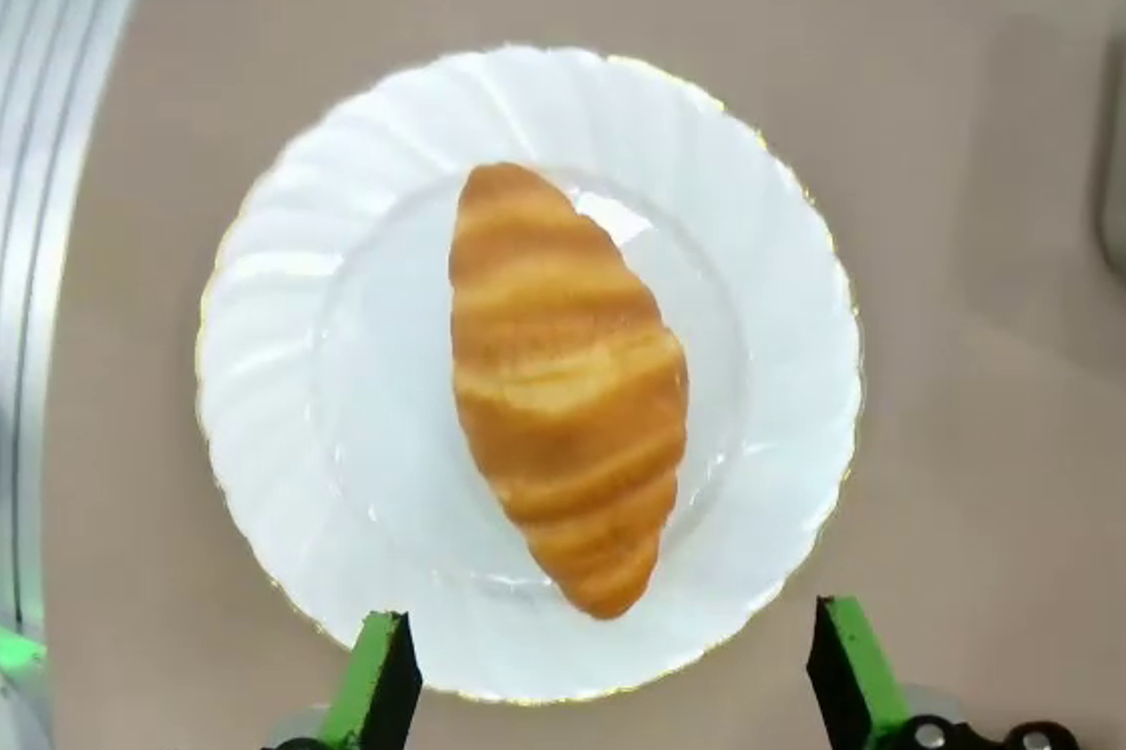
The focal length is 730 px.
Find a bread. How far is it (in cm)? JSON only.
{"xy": [566, 379], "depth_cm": 19.4}
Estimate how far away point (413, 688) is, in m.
0.140
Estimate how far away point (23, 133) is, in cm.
34.1
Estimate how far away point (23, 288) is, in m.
0.364
